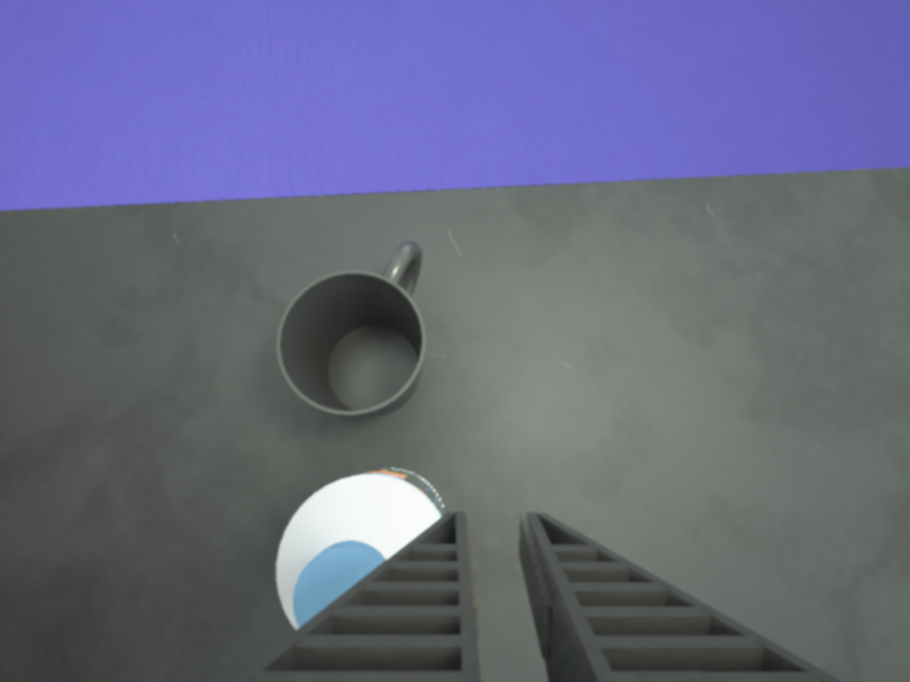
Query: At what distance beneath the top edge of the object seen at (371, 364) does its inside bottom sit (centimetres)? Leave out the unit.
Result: 8.6
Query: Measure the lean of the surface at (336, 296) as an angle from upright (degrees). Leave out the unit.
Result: 3
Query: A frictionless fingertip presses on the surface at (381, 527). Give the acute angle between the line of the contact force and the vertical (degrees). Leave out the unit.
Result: 56
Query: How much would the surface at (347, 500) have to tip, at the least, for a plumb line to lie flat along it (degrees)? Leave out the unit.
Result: 34
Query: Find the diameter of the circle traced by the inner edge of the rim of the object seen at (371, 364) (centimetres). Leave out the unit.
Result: 6.8
